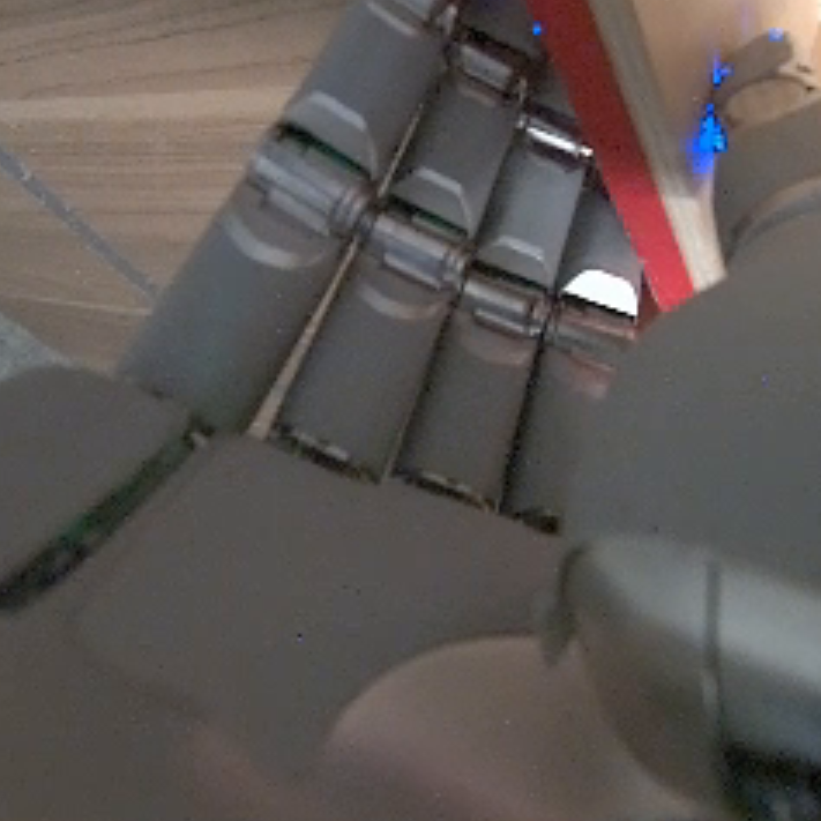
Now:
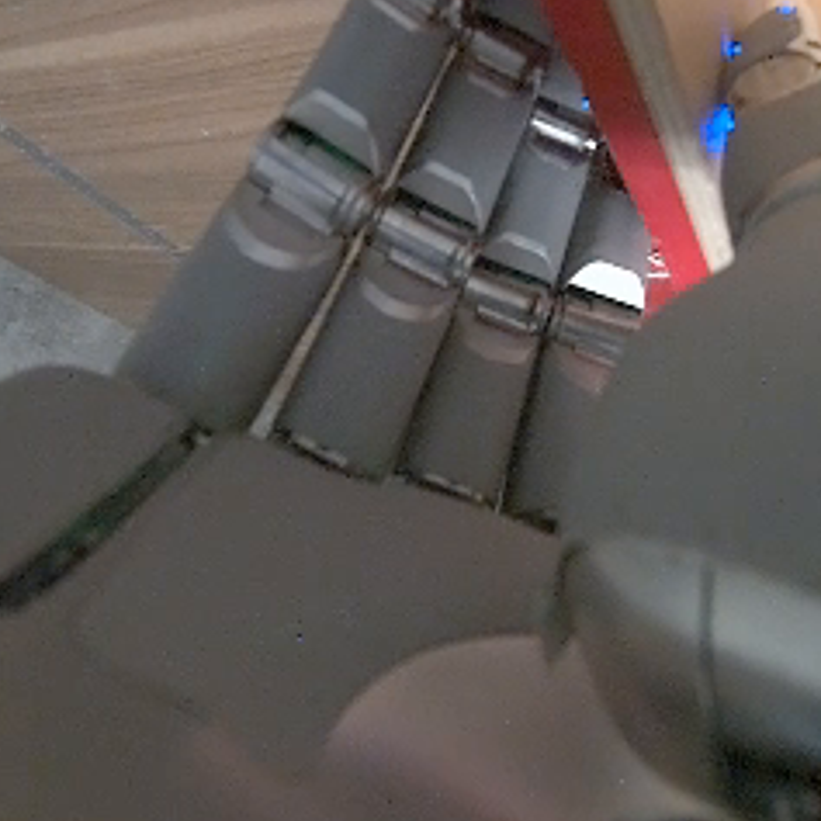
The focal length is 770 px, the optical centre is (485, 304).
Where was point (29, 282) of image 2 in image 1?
[16, 335]
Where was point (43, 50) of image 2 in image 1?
[90, 102]
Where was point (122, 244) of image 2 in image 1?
[128, 307]
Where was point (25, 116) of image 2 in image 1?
[54, 167]
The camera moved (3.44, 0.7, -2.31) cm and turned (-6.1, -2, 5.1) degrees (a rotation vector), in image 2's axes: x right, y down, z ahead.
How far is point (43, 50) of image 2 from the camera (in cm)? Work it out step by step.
Same point in image 1: (90, 102)
Lens distortion: small, but non-square pixels can throw off triangulation
Depth by eye: about 34.9 cm
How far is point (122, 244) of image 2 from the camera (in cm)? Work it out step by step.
Same point in image 1: (128, 307)
Lens distortion: small
Corrected for the turn = (128, 307) rotated by (6.1, 2, -5.1) degrees = (157, 256)
Disparity in x = 157 - 122 = 35 px
Pixels from centre = 157 - 485 = -328 px
Depth = (focal length * move right - pixels from centre * move ahead) / disparity = (770 * 3.44 - (-328) * (-2.31)) / 35 = (2648.8 - 757.68) / 35 = 1891.12 / 35 = 54.0 cm
